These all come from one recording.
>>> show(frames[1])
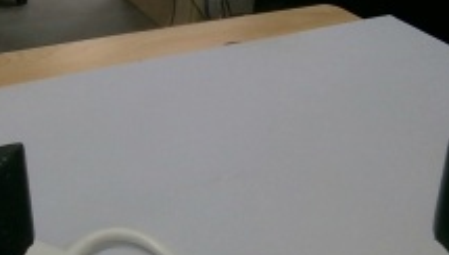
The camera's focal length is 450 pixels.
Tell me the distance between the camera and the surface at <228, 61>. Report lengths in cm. 47.2 centimeters.
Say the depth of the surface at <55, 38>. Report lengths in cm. 170.6 centimeters.
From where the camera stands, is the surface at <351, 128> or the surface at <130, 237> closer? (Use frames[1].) The surface at <130, 237>.
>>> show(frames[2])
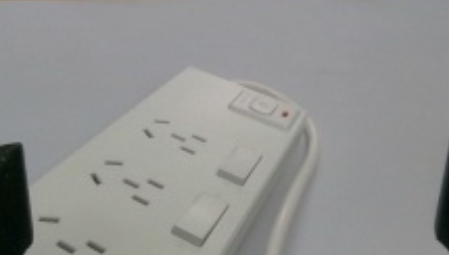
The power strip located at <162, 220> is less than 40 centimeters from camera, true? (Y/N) Y.
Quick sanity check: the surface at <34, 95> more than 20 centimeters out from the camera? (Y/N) Y.
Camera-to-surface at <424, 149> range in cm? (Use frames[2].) 32.0 centimeters.
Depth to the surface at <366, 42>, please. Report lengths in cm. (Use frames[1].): 57.0 centimeters.
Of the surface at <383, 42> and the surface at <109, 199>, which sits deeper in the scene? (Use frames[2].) The surface at <383, 42>.
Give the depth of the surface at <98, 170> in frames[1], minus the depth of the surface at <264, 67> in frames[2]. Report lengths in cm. -6.7 centimeters.
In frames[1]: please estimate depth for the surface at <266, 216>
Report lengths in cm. 30.4 centimeters.
